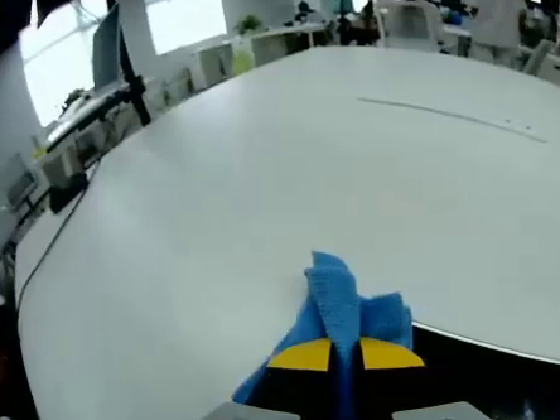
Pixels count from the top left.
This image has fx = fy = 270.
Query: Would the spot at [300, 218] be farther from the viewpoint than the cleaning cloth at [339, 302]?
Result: yes
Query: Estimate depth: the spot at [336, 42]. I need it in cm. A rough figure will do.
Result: 368 centimetres
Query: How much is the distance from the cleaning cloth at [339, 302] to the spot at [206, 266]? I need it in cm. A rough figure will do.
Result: 12 centimetres
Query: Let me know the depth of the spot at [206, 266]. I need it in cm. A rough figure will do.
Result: 19 centimetres
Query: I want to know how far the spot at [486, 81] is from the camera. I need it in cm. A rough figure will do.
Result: 42 centimetres
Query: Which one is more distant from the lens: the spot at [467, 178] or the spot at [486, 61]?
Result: the spot at [486, 61]
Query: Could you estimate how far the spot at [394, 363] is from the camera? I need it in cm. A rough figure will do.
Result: 8 centimetres
